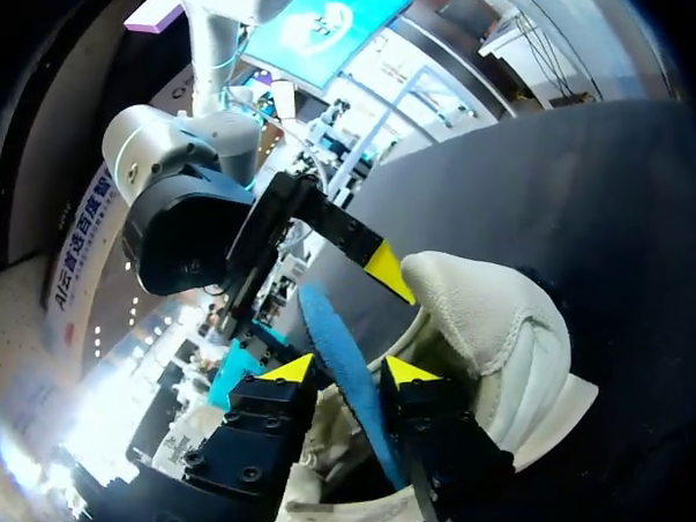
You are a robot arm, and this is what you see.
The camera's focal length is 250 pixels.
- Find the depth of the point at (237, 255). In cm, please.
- Maybe 14.9 cm.
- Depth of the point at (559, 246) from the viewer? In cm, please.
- Depth: 13.4 cm.
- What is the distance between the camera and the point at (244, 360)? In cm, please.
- I'd estimate 49.4 cm.
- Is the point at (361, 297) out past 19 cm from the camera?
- yes
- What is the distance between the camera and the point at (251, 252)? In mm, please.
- About 149 mm from the camera.
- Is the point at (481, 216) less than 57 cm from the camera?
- yes
